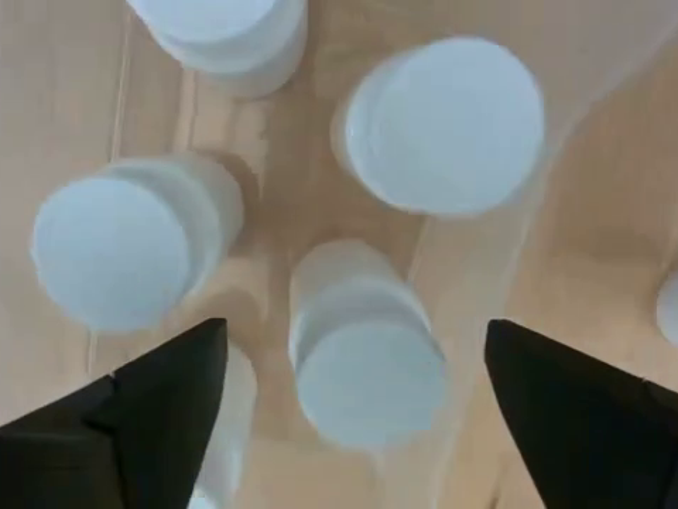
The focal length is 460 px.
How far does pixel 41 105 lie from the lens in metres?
0.154

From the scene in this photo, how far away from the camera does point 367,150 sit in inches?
3.81

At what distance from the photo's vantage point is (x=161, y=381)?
7.2cm

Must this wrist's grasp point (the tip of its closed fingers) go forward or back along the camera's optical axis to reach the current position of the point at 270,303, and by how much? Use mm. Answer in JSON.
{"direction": "forward", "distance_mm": 68}

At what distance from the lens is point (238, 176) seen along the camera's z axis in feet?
0.543

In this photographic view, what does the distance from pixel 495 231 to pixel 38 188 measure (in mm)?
172

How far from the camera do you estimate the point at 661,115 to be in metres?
0.175

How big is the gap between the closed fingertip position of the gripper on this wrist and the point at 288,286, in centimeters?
7.0

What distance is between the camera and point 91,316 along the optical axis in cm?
10.3

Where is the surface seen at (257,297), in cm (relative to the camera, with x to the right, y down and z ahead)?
(-3.2, 1.7, 17.7)

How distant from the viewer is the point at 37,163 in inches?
6.22

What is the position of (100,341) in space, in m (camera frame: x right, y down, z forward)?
(-0.096, 0.035, 0.176)

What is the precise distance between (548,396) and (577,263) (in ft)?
0.395

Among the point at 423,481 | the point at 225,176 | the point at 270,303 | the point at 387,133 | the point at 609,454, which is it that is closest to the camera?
the point at 609,454

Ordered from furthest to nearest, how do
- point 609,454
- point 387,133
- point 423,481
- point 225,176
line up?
1. point 423,481
2. point 225,176
3. point 387,133
4. point 609,454

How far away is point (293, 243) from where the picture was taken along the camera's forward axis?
0.569 feet

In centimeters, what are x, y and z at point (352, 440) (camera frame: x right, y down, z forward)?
(0.3, 4.3, 10.5)

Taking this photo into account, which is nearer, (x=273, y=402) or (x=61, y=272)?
(x=61, y=272)

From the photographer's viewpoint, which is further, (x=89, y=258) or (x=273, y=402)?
(x=273, y=402)

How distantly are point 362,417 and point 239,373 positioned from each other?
0.086m

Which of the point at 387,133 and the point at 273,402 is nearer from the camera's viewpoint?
the point at 387,133

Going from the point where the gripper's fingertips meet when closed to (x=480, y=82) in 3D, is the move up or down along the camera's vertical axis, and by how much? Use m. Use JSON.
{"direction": "up", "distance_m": 0.055}

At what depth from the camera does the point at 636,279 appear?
0.622 ft

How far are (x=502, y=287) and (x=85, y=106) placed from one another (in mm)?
170

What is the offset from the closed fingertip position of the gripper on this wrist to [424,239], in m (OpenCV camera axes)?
(0.032, -0.026, 0.068)

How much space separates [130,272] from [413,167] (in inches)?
2.71

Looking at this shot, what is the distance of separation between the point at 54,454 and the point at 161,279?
6.1 cm
